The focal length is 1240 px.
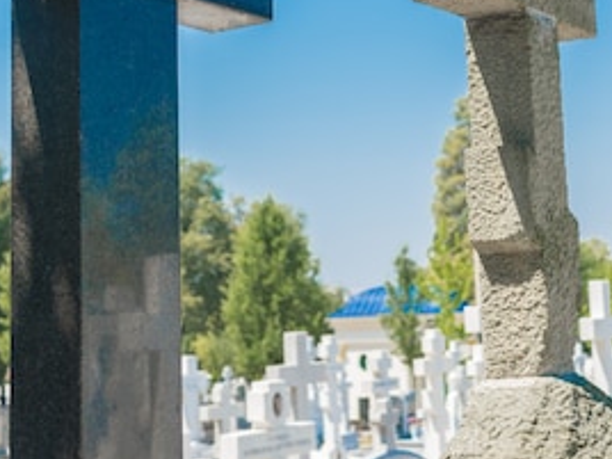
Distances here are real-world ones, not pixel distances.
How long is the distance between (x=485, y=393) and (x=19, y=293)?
54.2 inches

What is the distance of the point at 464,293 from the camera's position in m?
33.4

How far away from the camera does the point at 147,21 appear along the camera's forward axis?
145 inches

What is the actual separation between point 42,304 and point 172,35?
2.99ft

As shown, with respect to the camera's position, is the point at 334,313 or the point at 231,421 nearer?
the point at 231,421

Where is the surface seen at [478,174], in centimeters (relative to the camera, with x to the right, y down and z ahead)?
(54, -17, 385)

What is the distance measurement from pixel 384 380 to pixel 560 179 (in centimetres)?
1859

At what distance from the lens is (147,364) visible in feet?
11.7

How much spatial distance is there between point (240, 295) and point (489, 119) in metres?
30.1

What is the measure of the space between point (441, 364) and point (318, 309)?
18524mm

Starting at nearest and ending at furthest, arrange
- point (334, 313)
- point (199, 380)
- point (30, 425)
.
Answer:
1. point (30, 425)
2. point (199, 380)
3. point (334, 313)

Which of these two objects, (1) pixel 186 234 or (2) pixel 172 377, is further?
(1) pixel 186 234

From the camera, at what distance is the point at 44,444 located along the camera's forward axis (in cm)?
340

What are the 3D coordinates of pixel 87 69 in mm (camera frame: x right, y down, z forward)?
(-600, -442, 3452)

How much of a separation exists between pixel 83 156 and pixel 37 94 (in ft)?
0.77

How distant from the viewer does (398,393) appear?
80.7 feet

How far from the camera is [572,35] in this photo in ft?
14.0

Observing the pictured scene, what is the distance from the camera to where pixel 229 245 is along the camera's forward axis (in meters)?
50.1

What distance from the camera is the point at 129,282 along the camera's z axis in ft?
11.5

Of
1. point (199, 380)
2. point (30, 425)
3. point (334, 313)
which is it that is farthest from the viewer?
point (334, 313)

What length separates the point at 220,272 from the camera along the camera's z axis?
48.7 m

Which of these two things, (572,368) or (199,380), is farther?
(199,380)

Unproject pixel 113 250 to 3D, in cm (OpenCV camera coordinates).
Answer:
(-53, 5, 347)
